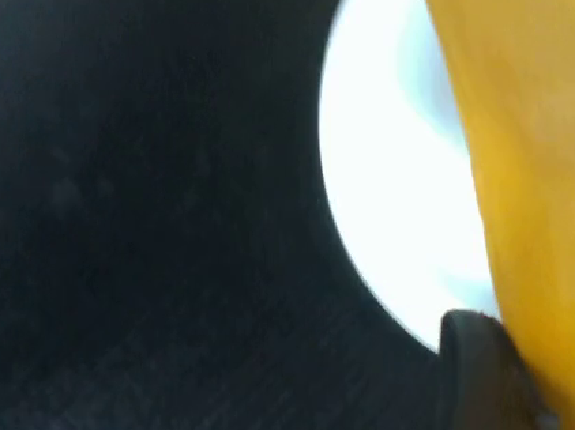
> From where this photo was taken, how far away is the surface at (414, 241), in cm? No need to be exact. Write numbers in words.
thirty-one centimetres
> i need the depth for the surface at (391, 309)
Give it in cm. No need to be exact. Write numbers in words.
thirty-two centimetres
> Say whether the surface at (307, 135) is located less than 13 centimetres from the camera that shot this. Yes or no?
no
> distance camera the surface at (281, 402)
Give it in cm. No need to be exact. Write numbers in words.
thirty-three centimetres
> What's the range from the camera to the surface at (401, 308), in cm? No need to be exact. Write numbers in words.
thirty-two centimetres
